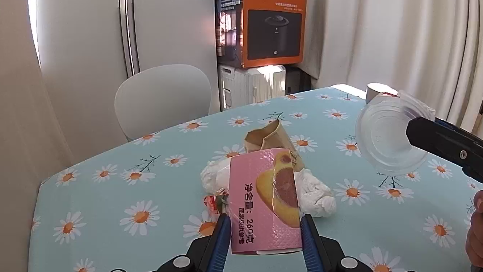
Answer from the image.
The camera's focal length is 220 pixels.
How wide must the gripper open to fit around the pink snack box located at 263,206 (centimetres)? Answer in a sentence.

The real width of the pink snack box located at 263,206 is roughly 4.1cm.

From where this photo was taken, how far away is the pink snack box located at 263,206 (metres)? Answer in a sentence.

The pink snack box located at 263,206 has a depth from the camera of 0.124m.

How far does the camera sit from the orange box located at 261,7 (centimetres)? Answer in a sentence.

Relative to the camera, the orange box located at 261,7 sits at a depth of 91.4cm.

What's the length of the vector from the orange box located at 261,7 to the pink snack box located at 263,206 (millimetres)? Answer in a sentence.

A string stretched from the orange box located at 261,7 to the pink snack box located at 263,206 would measure 1126mm.

